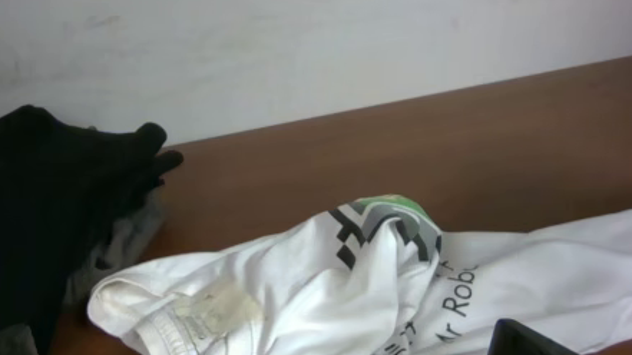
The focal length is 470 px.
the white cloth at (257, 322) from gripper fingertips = 19 centimetres
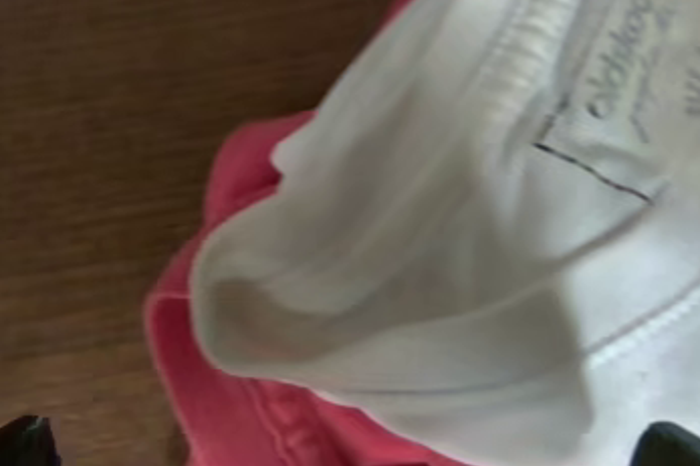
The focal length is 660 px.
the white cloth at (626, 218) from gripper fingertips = 6 centimetres
